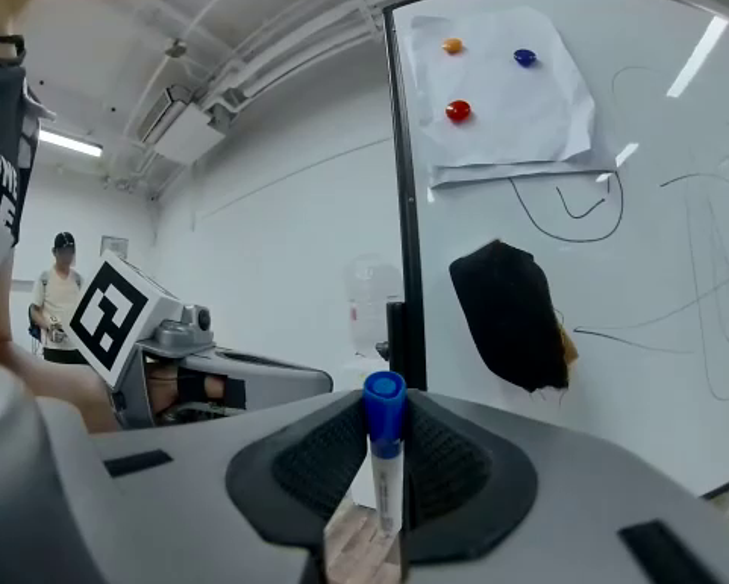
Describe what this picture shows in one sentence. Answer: A gripper holds a marker in front of a whiteboard with paper, colored magnets and a dark cloth-like object on it, while a person stands in the background of a white room.
Which of the surface at (308, 257) and the surface at (243, 190) is at the front, depth-wise? Reply in plain English. Answer: Of the surface at (308, 257) and the surface at (243, 190), the camera is closer to the surface at (308, 257).
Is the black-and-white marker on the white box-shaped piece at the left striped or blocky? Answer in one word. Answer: Blocky
Which is the more faraway one, the point at (384, 443) or the surface at (466, 296)? Reply in plain English. Answer: Comparing how far the point at (384, 443) and the surface at (466, 296) are from the camera, the farther is the surface at (466, 296).
